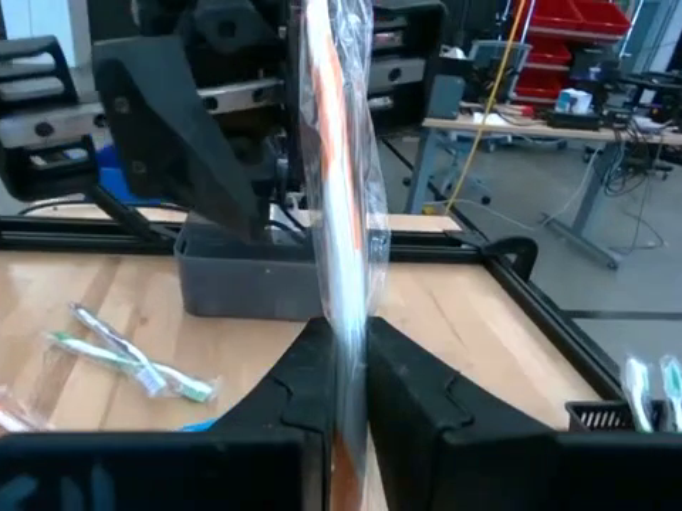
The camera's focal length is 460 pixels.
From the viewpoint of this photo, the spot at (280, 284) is 1.7 feet away.
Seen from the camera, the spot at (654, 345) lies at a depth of 7.2 feet.
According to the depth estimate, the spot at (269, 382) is 0.2 feet from the camera.
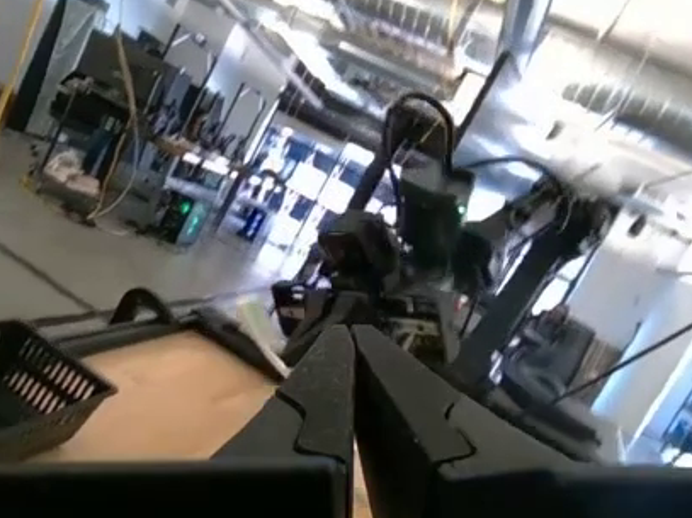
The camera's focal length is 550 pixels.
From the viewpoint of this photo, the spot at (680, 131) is 12.1 feet away.
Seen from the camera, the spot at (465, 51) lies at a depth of 13.5 feet.
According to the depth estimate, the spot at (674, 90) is 11.8 feet from the camera.
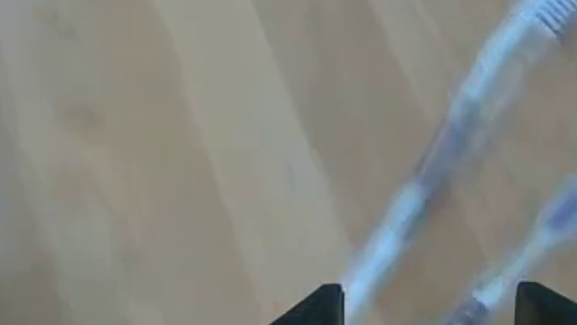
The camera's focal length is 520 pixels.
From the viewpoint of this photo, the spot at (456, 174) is 0.6 feet away.
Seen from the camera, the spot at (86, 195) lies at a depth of 0.9 feet.
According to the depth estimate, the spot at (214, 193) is 0.8 feet from the camera.
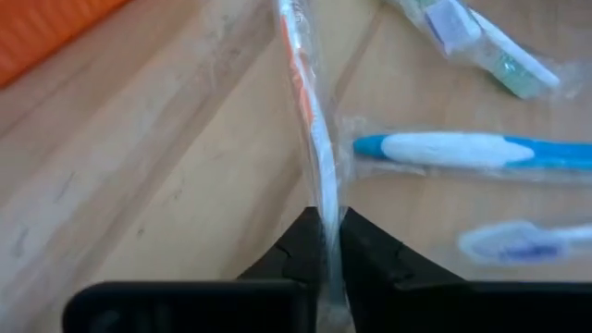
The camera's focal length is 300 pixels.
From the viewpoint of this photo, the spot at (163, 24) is 0.5 feet away.
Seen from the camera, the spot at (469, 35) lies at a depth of 0.5 feet.
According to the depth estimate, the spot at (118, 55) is 0.5 feet from the camera.
